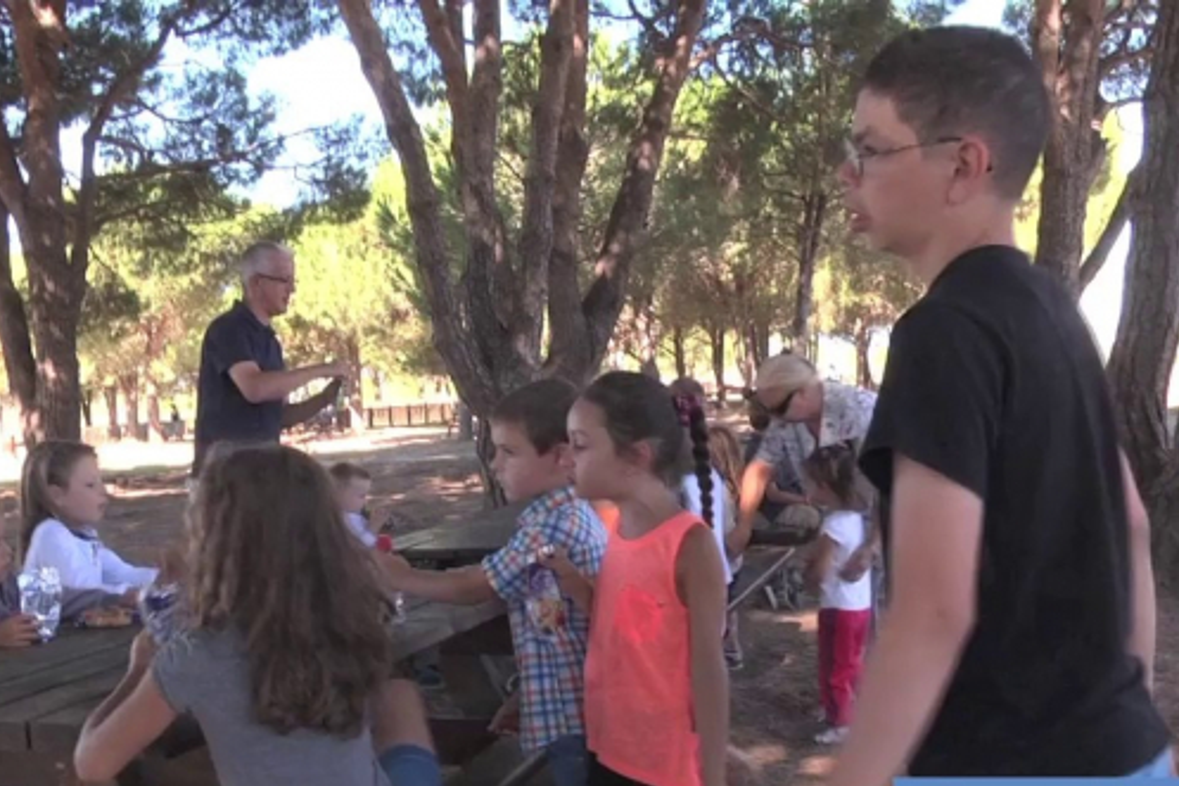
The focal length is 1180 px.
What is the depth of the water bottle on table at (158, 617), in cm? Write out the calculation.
Opposite edges: (160, 584), (154, 642)
Real size ≈ 12.6 cm
Apparent size = √((160 − 154)² + (642 − 584)²) = 58 px
Depth = focal length × real size ÷ apparent size = 1180 × 12.6 ÷ 58 = 256.3 cm
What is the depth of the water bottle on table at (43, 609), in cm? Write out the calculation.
Opposite edges: (39, 567), (45, 642)
Real size ≈ 18.4 cm
Apparent size = √((45 − 39)² + (642 − 567)²) = 75 px
Depth = focal length × real size ÷ apparent size = 1180 × 18.4 ÷ 75 = 289.5 cm
